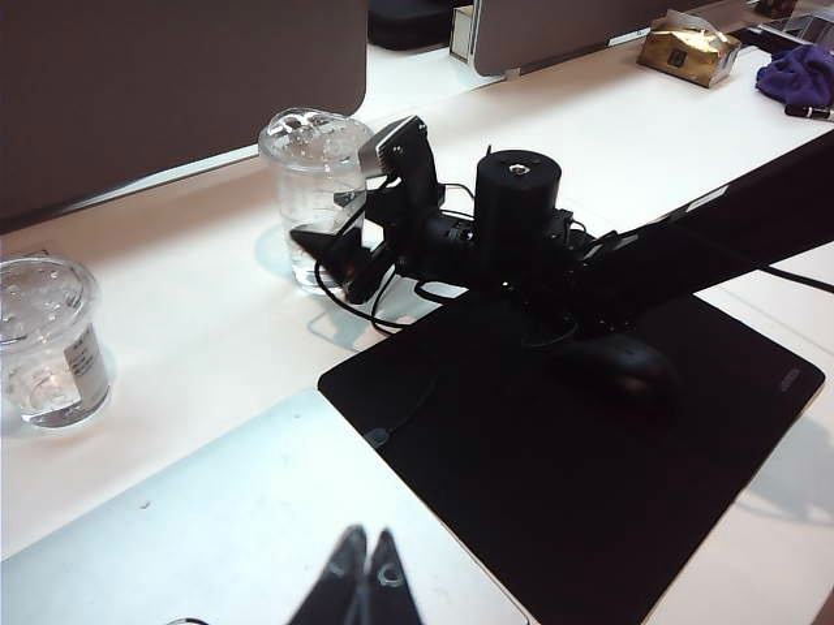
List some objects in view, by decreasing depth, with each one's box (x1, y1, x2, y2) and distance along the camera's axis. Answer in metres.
gold tissue pack: [639, 10, 740, 87], 0.984 m
purple cloth: [756, 44, 834, 107], 0.952 m
gray desk divider: [0, 0, 367, 230], 0.560 m
black mouse pad: [319, 294, 824, 624], 0.423 m

